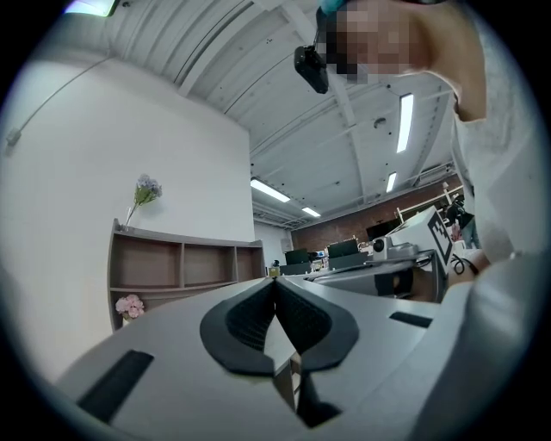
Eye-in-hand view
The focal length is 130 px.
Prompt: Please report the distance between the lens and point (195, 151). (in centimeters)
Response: Looks like 88.4 centimeters.

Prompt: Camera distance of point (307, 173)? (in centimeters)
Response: About 275.9 centimeters from the camera.

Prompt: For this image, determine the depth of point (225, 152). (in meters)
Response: Roughly 1.150 meters from the viewpoint.

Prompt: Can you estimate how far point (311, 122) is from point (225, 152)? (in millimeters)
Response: Somewhere around 1319 millimeters.

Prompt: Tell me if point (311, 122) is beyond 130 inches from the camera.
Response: No

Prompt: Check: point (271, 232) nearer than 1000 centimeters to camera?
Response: Yes

